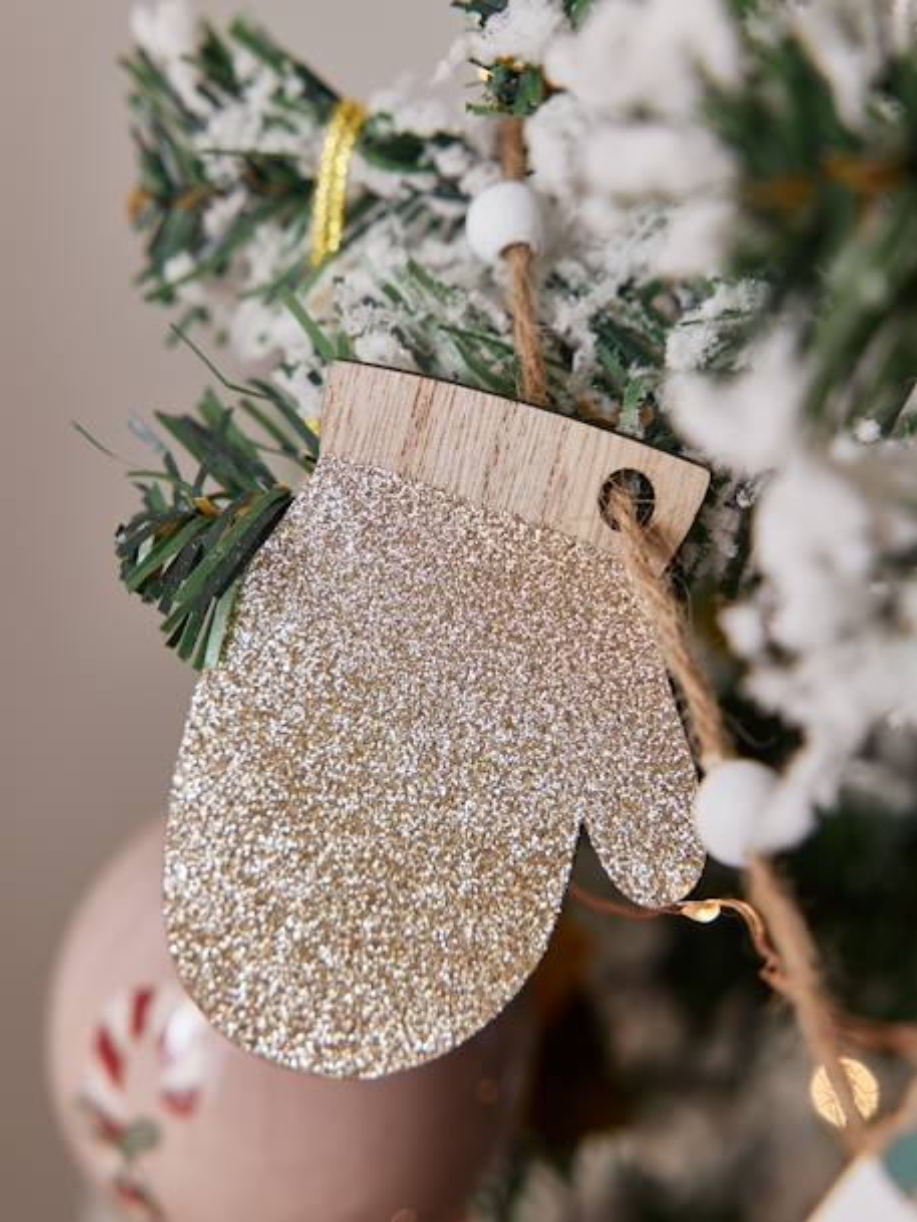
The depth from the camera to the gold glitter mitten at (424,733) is 22.7 cm.
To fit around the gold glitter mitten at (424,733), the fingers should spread 5.8 cm.
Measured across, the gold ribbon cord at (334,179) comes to 0.4 cm.
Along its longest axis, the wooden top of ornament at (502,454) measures 4.5 cm.
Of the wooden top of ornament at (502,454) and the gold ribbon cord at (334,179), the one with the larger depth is the gold ribbon cord.
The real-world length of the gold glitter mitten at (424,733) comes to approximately 8.2 cm.
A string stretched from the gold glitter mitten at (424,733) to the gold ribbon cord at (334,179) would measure 8.8 cm.
